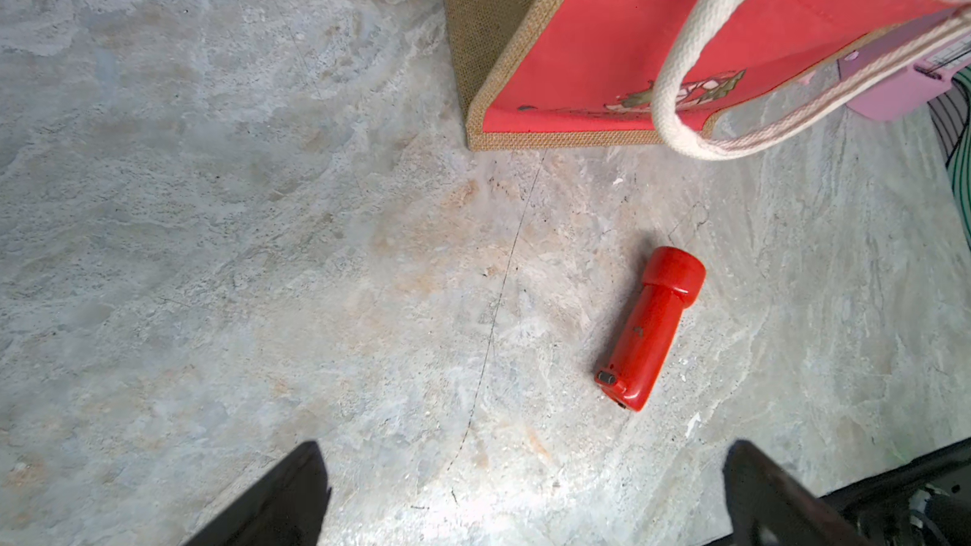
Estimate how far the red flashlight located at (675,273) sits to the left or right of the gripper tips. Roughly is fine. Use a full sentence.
In the left-right direction, the red flashlight located at (675,273) is displaced from the claw by 0.12 m right.
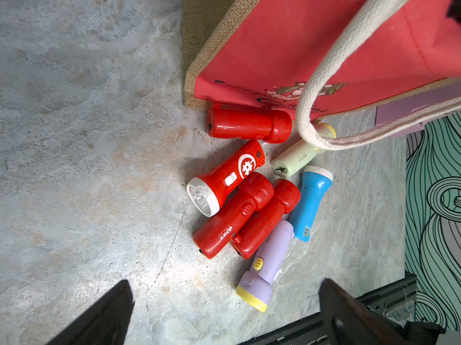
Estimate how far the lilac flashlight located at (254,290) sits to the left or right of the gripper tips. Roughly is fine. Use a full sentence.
In the left-right direction, the lilac flashlight located at (254,290) is displaced from the claw by 0.04 m right.
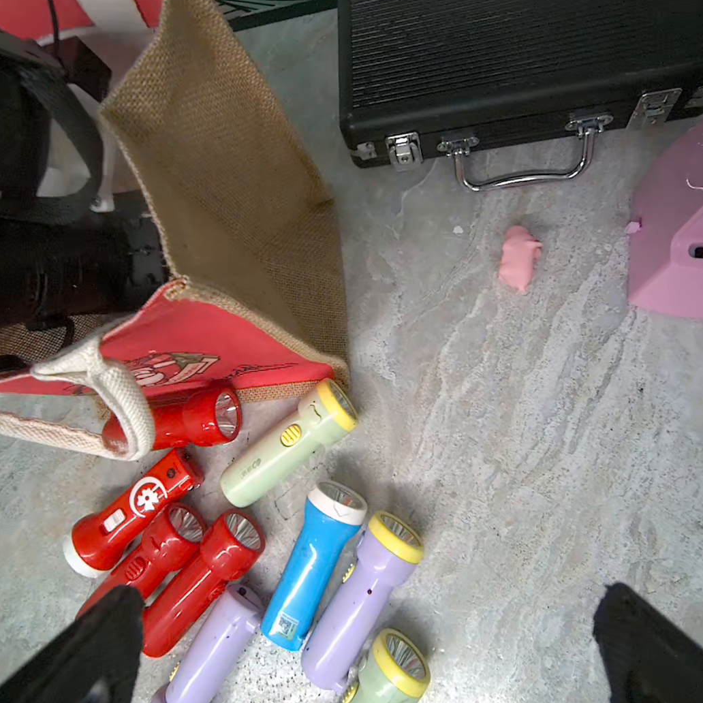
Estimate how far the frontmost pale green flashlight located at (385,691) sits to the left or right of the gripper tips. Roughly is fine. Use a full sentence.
In the left-right direction, the frontmost pale green flashlight located at (385,691) is displaced from the claw by 0.02 m right.
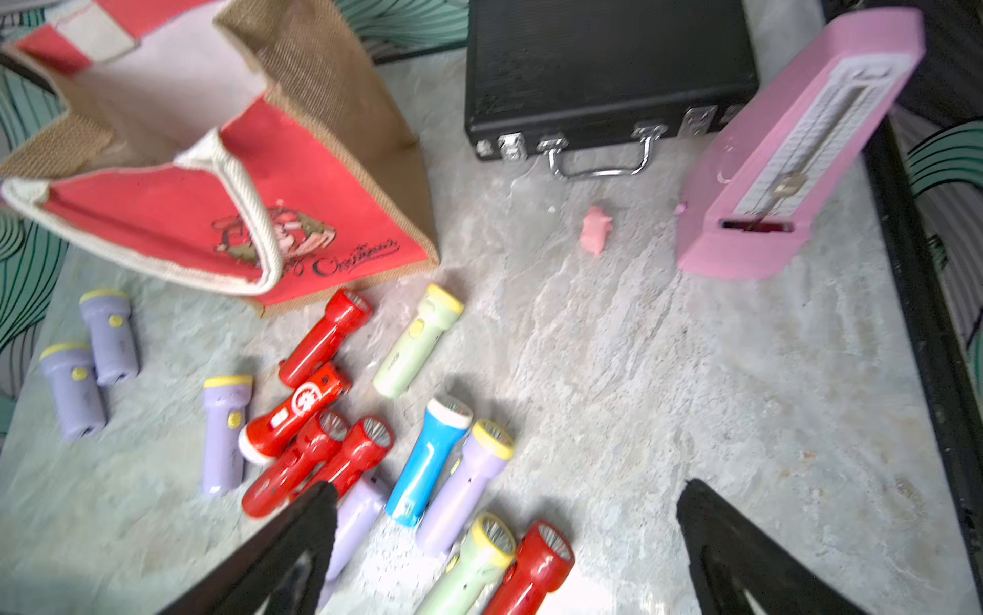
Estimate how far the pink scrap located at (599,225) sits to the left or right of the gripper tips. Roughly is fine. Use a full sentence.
In the left-right direction, the pink scrap located at (599,225) is displaced from the claw by 0.10 m right.
